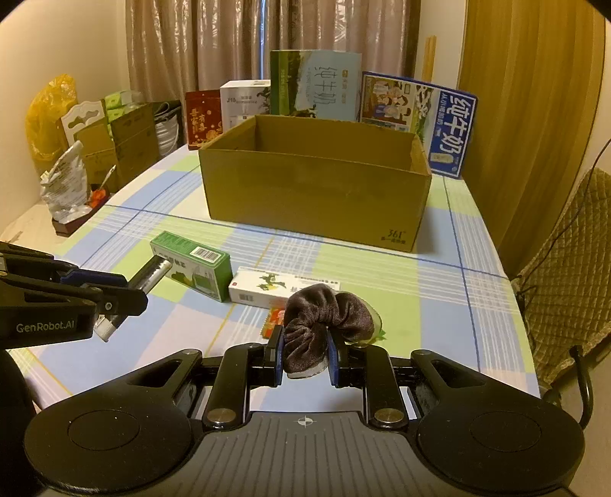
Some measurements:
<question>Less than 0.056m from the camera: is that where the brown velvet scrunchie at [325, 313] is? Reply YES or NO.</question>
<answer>NO</answer>
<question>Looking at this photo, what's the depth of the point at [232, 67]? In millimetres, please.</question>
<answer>~1364mm</answer>
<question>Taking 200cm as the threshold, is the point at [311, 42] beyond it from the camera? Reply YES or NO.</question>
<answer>NO</answer>
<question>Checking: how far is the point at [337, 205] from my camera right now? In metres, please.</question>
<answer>~0.397m</answer>
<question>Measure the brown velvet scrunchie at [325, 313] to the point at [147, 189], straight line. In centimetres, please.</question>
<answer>~59.9cm</answer>
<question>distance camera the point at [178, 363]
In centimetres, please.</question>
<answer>~8.2cm</answer>
